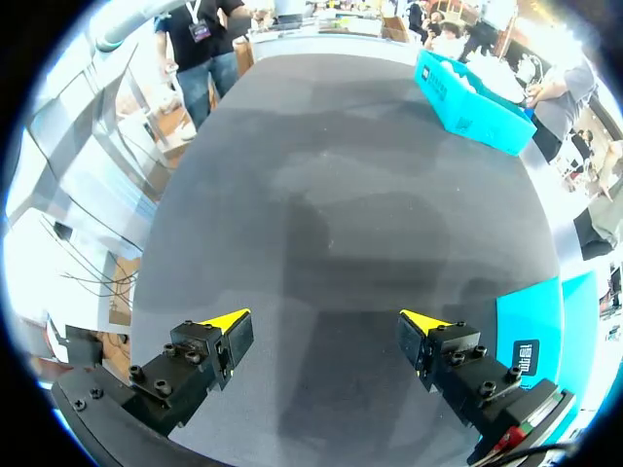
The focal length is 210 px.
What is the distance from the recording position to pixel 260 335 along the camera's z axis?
0.783 feet

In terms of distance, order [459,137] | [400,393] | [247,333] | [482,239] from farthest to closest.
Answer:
[459,137], [482,239], [400,393], [247,333]

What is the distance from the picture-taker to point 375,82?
1.646 feet

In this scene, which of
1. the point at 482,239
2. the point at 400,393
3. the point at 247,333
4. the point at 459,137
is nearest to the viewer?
the point at 247,333

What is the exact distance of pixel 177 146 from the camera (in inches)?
53.53

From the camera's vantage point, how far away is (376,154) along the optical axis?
0.360m

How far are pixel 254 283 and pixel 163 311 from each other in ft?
0.585

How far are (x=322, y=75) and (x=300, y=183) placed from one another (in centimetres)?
48.4

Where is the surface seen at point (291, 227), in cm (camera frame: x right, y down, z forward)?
(-5.0, -1.8, 29.9)

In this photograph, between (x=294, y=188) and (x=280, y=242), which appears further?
(x=294, y=188)

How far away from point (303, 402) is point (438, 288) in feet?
0.810

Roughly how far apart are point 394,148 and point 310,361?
0.400m

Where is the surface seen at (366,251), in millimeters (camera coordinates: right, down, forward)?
(58, 17, 284)

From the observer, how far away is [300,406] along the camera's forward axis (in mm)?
201

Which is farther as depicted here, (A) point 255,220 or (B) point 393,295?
(A) point 255,220

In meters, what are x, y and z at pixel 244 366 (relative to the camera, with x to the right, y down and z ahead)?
(-0.108, 0.170, 0.220)

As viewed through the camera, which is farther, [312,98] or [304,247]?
[312,98]

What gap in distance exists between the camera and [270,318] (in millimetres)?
248

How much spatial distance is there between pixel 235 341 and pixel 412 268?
25.4 cm

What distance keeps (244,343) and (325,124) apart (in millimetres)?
432

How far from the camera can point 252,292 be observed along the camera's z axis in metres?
0.260

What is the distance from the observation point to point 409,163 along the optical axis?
352mm

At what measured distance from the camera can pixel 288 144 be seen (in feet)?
1.211
